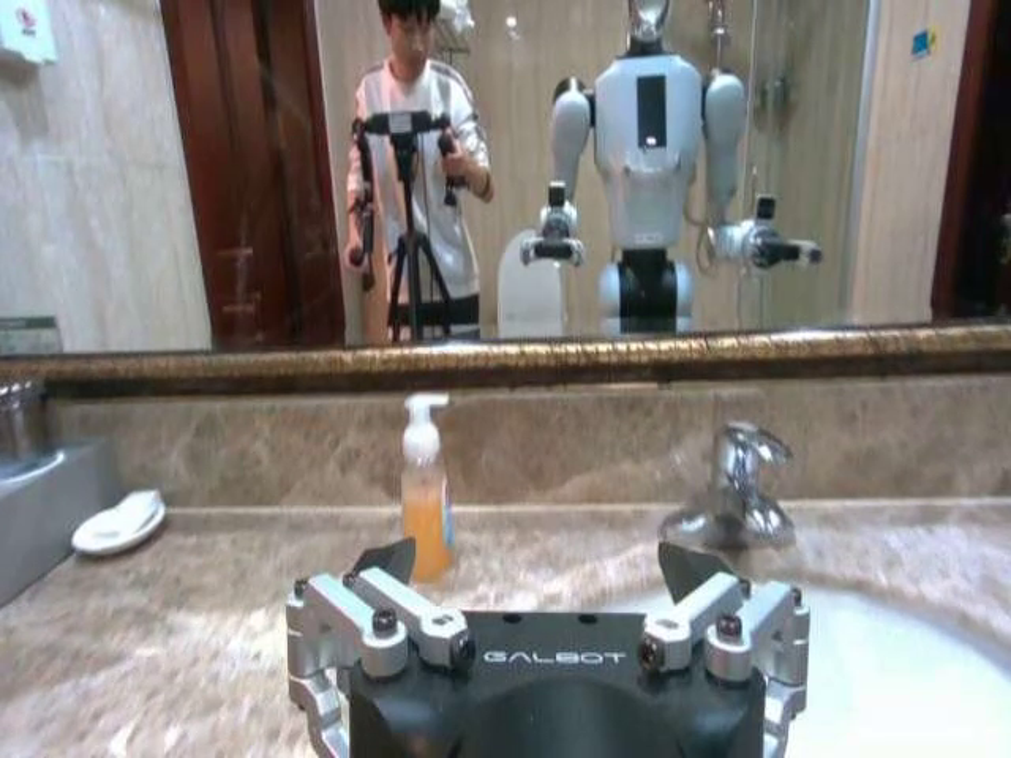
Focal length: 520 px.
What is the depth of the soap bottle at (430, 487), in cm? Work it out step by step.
True size ≈ 5.2 cm
Opposite edges: (401, 488), (447, 487)
Size in the image = √((447 − 401)² + (488 − 487)²) = 46 px
Depth = focal length × true size / size in the image = 520 × 5.2 / 46 = 58.8 cm
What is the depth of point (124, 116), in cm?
110.2
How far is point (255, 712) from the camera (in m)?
0.446
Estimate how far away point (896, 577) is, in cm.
55.6
